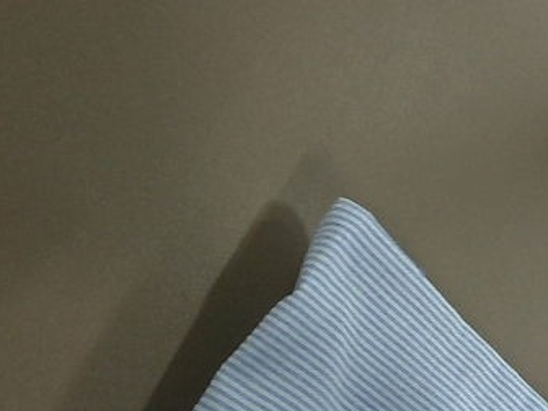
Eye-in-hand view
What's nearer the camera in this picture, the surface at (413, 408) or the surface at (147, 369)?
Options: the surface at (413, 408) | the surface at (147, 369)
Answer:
the surface at (147, 369)
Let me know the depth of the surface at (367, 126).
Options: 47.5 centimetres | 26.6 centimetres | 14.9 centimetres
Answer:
26.6 centimetres
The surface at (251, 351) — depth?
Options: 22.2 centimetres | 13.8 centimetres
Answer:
22.2 centimetres
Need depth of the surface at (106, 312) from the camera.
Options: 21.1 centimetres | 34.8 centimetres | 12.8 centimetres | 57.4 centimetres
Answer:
21.1 centimetres
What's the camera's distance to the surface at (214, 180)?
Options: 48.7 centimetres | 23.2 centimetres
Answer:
23.2 centimetres
